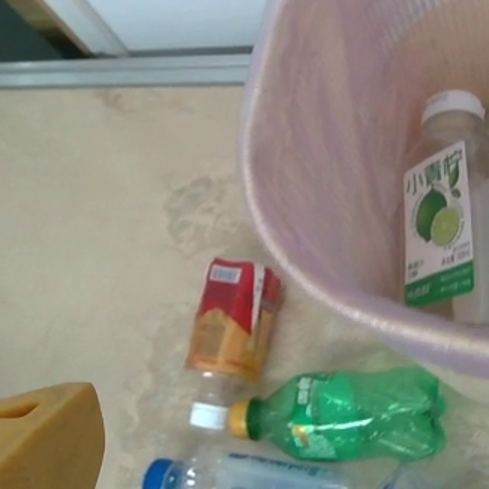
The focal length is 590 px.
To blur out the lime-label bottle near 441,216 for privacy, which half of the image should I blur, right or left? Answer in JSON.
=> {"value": "right"}
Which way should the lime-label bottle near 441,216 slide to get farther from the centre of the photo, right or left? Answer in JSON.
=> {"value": "right"}
